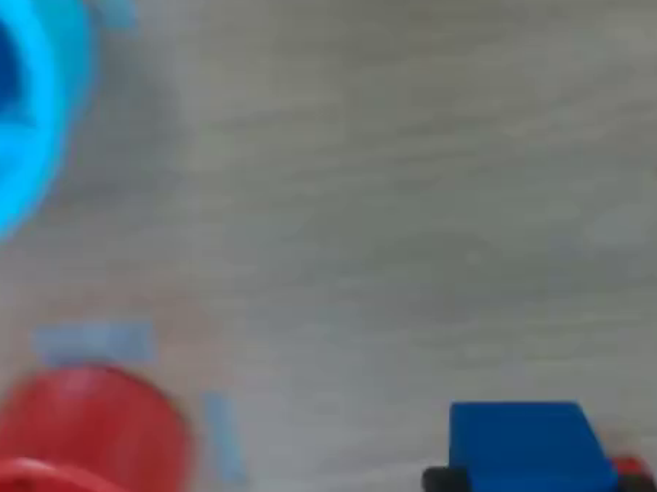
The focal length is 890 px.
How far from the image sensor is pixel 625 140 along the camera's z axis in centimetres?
31.8

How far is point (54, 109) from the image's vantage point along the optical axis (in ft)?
0.789

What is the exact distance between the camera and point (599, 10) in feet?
0.984

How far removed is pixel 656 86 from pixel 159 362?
214 millimetres

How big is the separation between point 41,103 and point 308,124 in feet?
0.343

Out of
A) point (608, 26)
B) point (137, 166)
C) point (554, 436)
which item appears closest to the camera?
point (554, 436)

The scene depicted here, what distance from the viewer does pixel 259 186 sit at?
0.325 m

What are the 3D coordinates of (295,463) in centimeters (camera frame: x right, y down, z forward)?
(-1.3, 9.1, 37.4)

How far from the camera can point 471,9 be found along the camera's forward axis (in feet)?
0.983

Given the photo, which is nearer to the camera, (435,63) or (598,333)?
(435,63)

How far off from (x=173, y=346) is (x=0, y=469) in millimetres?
85

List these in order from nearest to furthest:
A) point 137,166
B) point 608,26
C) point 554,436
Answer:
point 554,436 < point 608,26 < point 137,166

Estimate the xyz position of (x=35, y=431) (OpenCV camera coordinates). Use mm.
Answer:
(-97, 62, 304)

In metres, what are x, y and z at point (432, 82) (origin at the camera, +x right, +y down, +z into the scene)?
(0.037, -0.058, 0.310)

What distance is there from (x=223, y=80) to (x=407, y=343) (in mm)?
125

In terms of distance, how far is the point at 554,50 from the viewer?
12.02 inches

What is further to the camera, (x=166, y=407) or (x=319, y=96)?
(x=166, y=407)

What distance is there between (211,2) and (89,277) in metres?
0.115

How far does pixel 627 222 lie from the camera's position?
331 millimetres

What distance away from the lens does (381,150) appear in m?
0.320

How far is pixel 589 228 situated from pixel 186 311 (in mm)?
157

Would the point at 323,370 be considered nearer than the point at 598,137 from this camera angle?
No

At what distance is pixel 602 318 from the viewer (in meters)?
0.348
